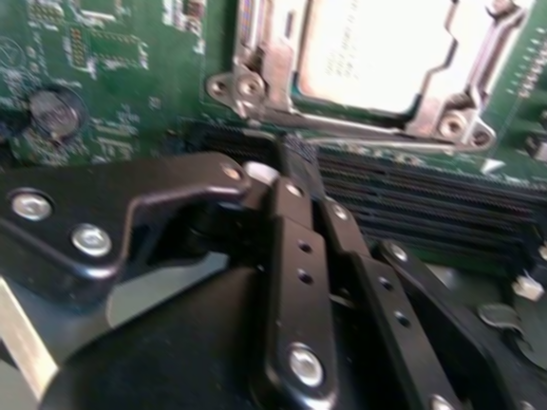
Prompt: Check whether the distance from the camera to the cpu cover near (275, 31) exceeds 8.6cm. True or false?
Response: True.

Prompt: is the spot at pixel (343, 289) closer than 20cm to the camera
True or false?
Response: True.

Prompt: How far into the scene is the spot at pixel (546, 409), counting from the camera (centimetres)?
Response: Approximately 8.5cm.

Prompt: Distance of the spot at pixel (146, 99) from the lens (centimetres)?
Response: Approximately 15.9cm.

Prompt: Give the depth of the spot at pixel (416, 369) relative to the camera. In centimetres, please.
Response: Approximately 7.4cm.

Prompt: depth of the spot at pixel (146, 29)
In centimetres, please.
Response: Approximately 14.1cm.

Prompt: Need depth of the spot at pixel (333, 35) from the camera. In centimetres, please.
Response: Approximately 12.6cm.

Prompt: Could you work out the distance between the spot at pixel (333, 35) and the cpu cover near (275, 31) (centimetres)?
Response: Approximately 1.8cm.

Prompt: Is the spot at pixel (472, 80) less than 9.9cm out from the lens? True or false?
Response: False.

